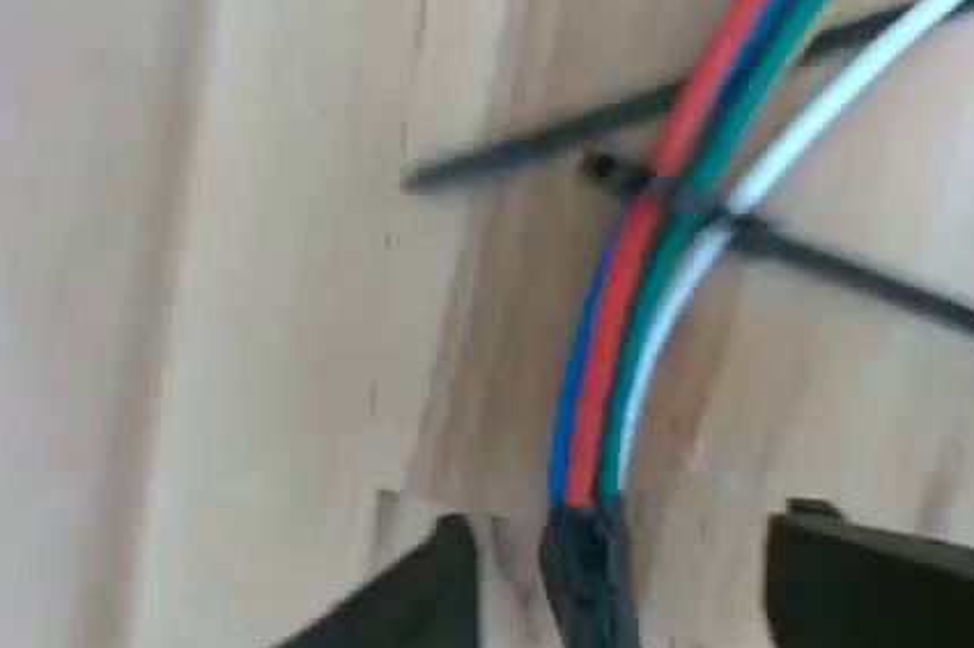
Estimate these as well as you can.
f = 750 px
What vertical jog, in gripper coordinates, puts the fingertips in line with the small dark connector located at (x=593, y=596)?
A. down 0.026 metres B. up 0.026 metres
A. down 0.026 metres
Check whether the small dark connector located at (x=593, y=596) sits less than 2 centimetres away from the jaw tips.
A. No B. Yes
A. No
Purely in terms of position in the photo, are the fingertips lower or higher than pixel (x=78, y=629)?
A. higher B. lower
A. higher
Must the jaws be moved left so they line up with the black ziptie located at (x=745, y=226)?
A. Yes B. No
B. No
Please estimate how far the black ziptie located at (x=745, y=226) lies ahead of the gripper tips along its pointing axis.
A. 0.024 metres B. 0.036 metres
B. 0.036 metres
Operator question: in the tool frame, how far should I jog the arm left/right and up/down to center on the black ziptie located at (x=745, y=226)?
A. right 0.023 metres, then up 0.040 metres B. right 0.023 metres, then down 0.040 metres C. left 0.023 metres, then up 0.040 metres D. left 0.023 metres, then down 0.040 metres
A. right 0.023 metres, then up 0.040 metres
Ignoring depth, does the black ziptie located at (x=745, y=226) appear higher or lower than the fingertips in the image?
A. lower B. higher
B. higher
